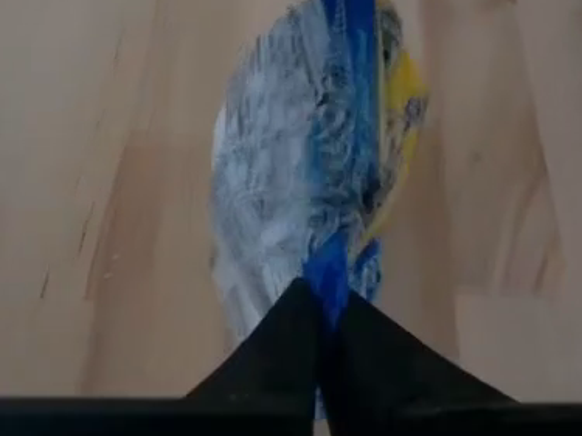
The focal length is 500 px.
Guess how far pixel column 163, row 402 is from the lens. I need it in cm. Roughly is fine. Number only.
4
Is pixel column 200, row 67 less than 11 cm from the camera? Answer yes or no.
no
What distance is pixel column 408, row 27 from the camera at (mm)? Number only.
254
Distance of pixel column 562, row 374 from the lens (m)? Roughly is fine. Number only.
0.19
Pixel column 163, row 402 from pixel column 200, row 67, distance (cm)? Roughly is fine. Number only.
22
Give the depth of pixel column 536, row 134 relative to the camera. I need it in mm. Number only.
234
